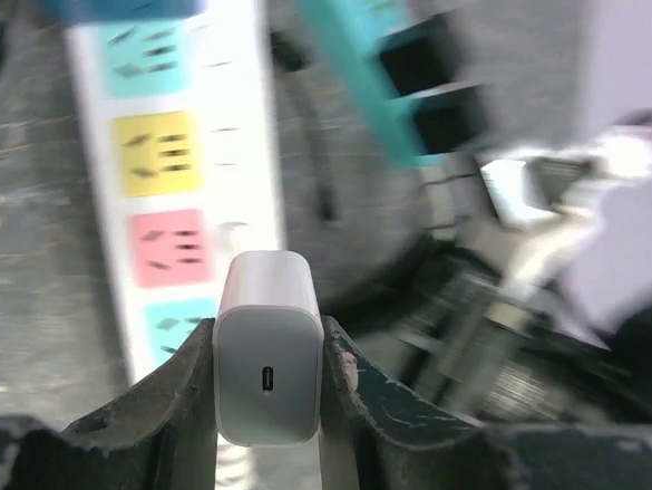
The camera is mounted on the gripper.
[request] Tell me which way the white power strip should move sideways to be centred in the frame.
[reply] Right.
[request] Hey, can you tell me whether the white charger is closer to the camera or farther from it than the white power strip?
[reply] Closer.
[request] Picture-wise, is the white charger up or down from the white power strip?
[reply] Down.
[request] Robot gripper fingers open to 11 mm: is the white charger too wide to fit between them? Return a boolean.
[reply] True
